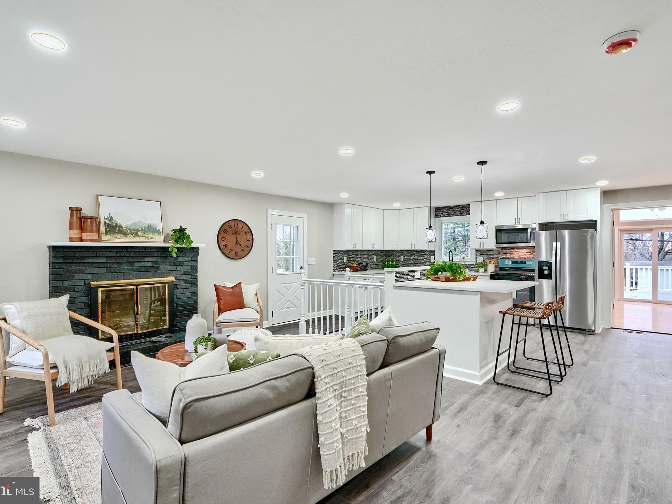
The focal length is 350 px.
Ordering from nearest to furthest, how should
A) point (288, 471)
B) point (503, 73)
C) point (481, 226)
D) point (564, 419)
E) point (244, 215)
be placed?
point (288, 471) → point (503, 73) → point (564, 419) → point (481, 226) → point (244, 215)

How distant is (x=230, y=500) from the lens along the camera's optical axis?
1301 mm

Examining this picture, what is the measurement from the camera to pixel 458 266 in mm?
4143

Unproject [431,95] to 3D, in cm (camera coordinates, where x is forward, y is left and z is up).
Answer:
(235, -65, 106)

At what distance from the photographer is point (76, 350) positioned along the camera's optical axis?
114 inches

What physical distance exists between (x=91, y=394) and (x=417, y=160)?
403 centimetres

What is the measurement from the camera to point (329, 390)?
1631 millimetres

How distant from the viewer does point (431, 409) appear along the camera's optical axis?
2413mm

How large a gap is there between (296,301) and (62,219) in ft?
12.5

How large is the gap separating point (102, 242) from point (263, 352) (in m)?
3.48

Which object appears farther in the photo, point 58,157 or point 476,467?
point 58,157

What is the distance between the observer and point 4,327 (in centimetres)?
287

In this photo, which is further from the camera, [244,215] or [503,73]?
[244,215]

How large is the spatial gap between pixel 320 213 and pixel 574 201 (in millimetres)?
4507

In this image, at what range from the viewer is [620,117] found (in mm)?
2685

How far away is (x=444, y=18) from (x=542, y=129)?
188 cm

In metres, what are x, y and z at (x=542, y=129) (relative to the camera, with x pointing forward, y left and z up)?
(2.96, -1.76, 1.04)

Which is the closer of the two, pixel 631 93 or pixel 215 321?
pixel 631 93

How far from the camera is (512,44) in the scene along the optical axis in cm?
176

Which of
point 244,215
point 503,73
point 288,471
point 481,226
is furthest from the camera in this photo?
point 244,215

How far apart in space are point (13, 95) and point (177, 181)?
2.71 metres

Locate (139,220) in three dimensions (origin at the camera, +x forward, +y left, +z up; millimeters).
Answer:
(4578, 2597, 410)

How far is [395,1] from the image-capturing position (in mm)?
1477
